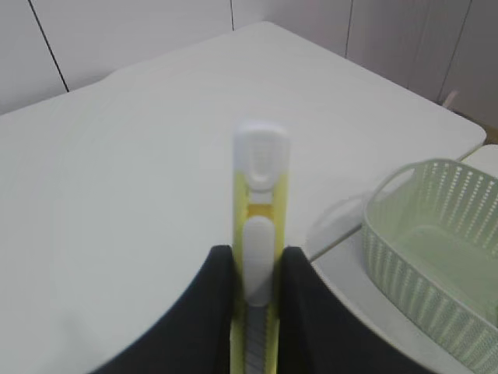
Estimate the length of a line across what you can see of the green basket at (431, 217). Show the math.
True size: about 18.2 cm
Opposite edges: (430, 160), (430, 337)
Size in pixels = 337 - 160 = 177 px
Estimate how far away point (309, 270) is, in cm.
10.0
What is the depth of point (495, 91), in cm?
145.7
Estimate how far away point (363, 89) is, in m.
0.704
